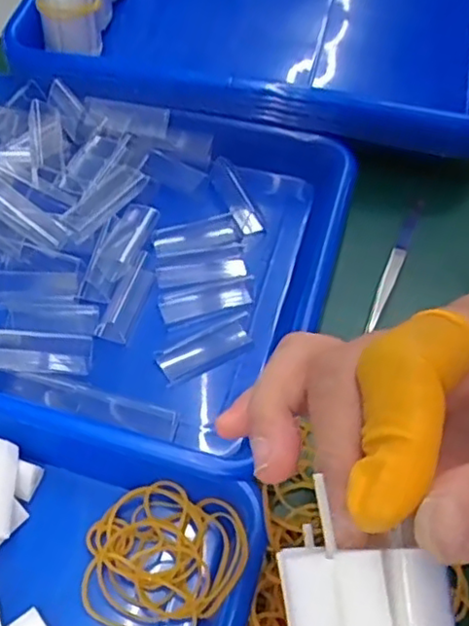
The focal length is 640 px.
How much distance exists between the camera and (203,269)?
38.7 cm

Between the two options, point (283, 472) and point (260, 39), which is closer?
point (283, 472)

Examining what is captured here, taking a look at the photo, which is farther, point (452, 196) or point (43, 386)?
point (452, 196)

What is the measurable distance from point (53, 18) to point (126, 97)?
73 mm

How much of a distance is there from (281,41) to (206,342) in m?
0.27

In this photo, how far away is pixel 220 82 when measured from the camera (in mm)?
436

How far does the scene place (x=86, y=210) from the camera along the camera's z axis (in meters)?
0.39

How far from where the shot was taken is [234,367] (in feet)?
1.15

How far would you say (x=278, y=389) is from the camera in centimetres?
18.7

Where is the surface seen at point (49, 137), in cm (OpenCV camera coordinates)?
(-12.1, -11.2, 41.8)

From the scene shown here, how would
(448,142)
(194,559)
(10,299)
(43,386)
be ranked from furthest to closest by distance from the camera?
(448,142), (10,299), (43,386), (194,559)

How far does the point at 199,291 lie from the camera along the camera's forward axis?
1.238 ft

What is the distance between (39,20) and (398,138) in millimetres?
252

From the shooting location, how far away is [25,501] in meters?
0.29

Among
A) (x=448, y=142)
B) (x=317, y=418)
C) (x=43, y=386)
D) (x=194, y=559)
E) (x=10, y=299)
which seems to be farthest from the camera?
(x=448, y=142)

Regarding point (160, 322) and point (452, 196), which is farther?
point (452, 196)

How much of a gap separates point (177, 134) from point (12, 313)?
6.78 inches

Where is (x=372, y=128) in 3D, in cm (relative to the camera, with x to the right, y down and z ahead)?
(8.2, -11.2, 43.3)

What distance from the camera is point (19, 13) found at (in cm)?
44.9

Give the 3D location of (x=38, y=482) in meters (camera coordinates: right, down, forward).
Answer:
(-0.097, 0.084, 0.299)

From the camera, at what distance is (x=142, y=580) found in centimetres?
27.2

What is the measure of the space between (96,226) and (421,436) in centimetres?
28.3

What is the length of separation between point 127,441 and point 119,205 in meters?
0.16
